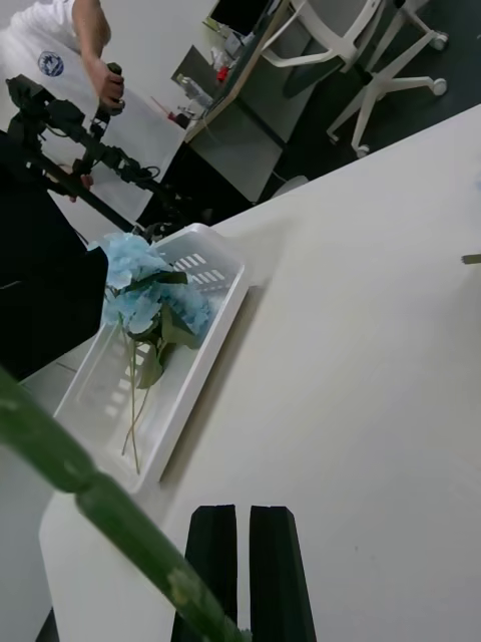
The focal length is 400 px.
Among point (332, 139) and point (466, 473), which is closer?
point (466, 473)

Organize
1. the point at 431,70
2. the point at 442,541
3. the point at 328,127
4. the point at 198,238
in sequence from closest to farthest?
the point at 442,541, the point at 198,238, the point at 431,70, the point at 328,127

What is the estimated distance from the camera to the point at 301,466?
13.25 inches

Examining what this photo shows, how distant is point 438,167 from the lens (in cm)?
39.2

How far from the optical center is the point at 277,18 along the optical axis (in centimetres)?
174.5

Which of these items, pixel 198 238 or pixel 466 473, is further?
pixel 198 238

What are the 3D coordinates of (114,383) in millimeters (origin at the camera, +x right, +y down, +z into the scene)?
(-214, 109, 697)

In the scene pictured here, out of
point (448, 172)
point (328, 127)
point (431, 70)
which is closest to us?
point (448, 172)

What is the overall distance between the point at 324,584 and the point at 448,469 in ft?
0.381

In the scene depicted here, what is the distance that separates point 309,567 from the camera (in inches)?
11.14

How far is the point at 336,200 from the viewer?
0.518 metres

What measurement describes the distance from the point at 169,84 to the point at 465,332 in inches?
97.32

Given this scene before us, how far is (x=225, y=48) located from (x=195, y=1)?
377 millimetres

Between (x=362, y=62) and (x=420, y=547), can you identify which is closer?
(x=420, y=547)

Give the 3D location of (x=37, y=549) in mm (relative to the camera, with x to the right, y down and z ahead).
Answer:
(-948, 1088, 1867)

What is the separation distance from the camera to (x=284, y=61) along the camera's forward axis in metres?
1.824

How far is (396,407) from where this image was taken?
295 millimetres

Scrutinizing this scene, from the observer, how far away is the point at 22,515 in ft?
5.995

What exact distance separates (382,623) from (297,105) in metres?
3.136

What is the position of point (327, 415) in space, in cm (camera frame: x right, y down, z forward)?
(8.0, 8.1, 34.3)

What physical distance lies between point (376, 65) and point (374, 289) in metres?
2.507

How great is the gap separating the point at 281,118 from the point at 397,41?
2.655 feet

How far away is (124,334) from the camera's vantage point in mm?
702
